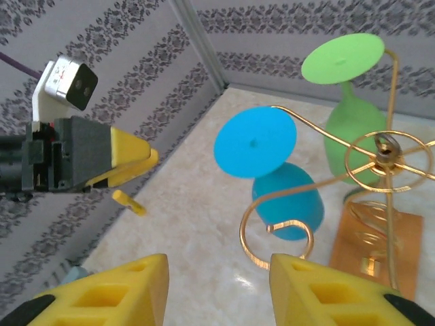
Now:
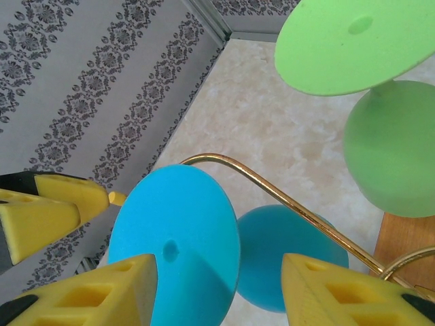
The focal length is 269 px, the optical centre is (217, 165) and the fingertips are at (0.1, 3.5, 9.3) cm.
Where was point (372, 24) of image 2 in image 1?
[345, 62]
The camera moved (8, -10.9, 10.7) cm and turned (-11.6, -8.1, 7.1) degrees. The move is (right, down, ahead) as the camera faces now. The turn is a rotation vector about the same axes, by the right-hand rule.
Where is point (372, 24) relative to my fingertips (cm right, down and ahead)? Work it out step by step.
Same point in image 1: (345, 62)
Lens distortion: too large to triangulate
Depth ≈ 10.3 cm
Right of the camera = (x − centre x) × depth / focal length = (372 − 217) × 10.3 / 269 = 5.9 cm
Down from the camera = (y − centre y) × depth / focal length = (24 − 165) × 10.3 / 269 = -5.4 cm
From the fingertips = (right, down, depth) − fingertips = (5.9, -5.4, 10.3) − (0.1, 3.5, 9.3) = (5.8, -8.9, 1.0) cm
Between the fingers? no
